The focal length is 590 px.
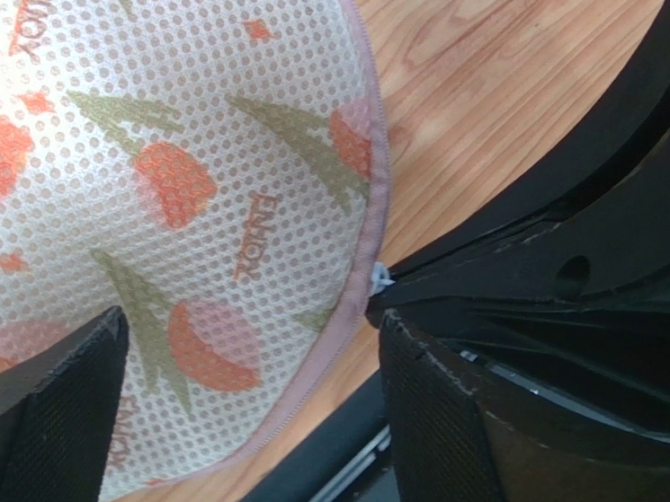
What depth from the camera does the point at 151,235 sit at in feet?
0.482

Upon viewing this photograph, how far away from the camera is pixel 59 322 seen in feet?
0.462

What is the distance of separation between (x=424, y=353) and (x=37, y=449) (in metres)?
0.072

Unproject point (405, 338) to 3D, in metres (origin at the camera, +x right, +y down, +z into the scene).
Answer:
(0.014, 0.019, 0.128)

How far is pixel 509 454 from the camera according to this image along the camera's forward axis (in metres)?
0.077

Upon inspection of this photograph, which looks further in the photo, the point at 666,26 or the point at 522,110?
the point at 522,110

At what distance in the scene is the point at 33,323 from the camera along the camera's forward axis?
0.138 metres

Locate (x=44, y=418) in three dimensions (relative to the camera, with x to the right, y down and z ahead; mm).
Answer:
(-46, 27, 86)

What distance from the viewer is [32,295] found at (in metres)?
0.138

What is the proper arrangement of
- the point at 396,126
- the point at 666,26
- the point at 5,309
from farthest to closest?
the point at 396,126
the point at 5,309
the point at 666,26

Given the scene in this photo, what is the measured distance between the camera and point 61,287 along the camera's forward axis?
141 mm

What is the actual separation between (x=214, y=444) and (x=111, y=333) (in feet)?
0.146

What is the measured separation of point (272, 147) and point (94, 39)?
2.08 inches

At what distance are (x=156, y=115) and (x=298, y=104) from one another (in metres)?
0.037

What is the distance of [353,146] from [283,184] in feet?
0.072

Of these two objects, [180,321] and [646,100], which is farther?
[180,321]

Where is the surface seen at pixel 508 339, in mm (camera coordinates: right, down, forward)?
(43, 22, 156)

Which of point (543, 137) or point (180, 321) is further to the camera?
point (543, 137)

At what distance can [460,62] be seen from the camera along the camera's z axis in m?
0.216

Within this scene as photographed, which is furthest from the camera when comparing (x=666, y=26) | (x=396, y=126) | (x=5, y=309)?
(x=396, y=126)

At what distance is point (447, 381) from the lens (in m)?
0.102

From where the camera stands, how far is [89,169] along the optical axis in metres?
0.141
